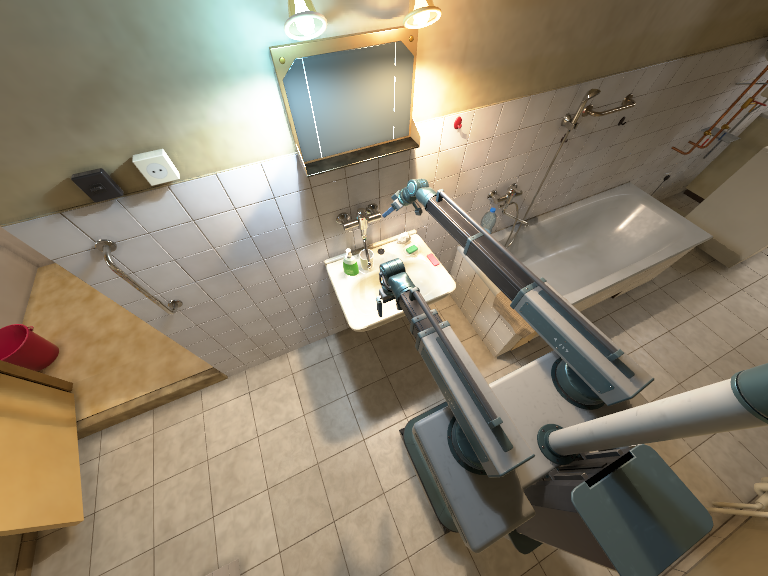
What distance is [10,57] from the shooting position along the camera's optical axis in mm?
623

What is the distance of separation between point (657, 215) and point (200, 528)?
146.86 inches

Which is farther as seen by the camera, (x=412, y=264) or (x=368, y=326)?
(x=412, y=264)

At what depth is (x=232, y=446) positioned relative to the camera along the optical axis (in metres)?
1.80

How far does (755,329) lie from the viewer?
7.289 ft

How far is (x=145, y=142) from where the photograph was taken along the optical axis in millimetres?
834

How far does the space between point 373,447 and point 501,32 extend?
212.5cm

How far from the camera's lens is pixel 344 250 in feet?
5.06

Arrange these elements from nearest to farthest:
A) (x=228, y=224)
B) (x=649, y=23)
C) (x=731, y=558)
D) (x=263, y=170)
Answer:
(x=263, y=170) → (x=228, y=224) → (x=649, y=23) → (x=731, y=558)

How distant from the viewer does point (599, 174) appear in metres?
2.09

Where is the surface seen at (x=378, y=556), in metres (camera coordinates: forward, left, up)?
(1.505, 0.029, -1.419)

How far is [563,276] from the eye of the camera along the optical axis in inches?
91.93

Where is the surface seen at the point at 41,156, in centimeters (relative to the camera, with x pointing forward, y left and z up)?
(76.3, 91.7, 35.2)

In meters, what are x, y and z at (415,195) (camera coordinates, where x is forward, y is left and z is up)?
(1.081, -0.119, 0.351)

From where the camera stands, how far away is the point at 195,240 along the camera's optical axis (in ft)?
3.70

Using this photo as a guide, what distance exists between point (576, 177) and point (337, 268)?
1.79m

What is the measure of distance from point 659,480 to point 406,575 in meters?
1.49

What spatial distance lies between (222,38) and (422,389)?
1964mm

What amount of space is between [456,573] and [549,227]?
227.5cm

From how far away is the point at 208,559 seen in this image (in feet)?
4.93

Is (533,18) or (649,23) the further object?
(649,23)

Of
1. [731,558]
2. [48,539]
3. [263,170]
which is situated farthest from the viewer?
[48,539]

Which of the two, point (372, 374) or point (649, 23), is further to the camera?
point (372, 374)
